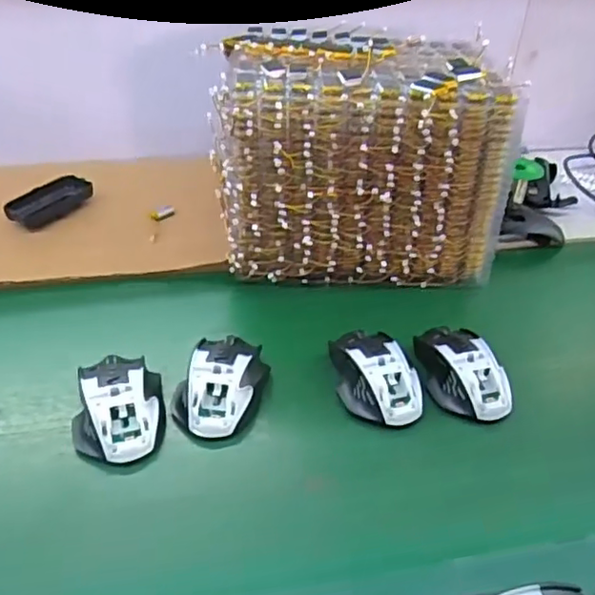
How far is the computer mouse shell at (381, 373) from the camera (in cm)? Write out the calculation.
Opposite edges: (378, 331), (378, 424)
True size ~ 8.7 cm
Size in pixels = 424 - 331 = 93 px
Focal length ~ 610 px
Depth = focal length * true size / size in pixels = 610 * 8.7 / 93 = 57.1 cm
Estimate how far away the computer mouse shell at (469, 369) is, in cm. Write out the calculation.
Opposite edges: (413, 338), (509, 414)
True size ~ 11.7 cm
Size in pixels = sqrt((509 - 413)**2 + (414 - 338)**2) = 122 px
Depth = focal length * true size / size in pixels = 610 * 11.7 / 122 = 58.5 cm
